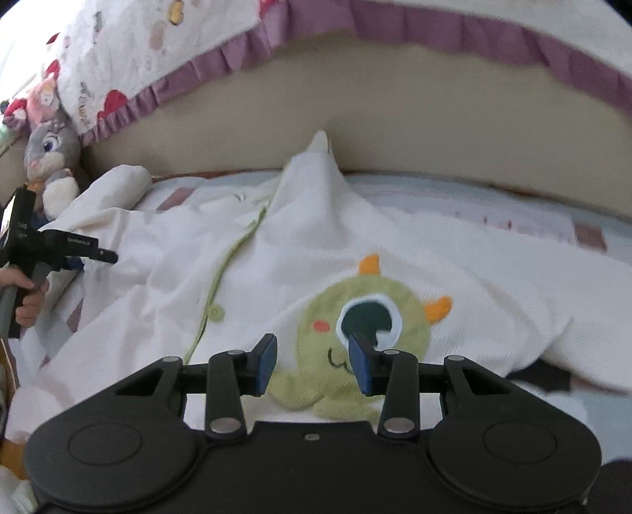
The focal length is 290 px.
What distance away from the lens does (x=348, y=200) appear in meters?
0.32

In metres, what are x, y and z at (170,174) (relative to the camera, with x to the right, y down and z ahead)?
(-0.323, -0.222, 0.567)

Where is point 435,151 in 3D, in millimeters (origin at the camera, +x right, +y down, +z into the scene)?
(141, -146, 308)

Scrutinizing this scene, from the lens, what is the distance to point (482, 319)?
0.19 metres

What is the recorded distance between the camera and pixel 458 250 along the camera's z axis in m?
0.25

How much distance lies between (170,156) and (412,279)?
1.771ft

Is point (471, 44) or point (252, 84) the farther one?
point (252, 84)

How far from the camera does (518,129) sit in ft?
0.77

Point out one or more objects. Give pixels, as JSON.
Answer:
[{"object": "plush rabbit", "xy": [49, 146]}]

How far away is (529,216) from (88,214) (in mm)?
709

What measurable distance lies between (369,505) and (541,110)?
349 mm

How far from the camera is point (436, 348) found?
19.1cm

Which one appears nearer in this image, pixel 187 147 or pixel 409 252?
pixel 409 252

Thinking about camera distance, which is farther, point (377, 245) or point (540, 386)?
point (377, 245)

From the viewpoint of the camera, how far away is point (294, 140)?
383mm

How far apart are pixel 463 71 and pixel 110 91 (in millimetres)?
646

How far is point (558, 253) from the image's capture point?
0.22m

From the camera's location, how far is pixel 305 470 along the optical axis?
45 mm
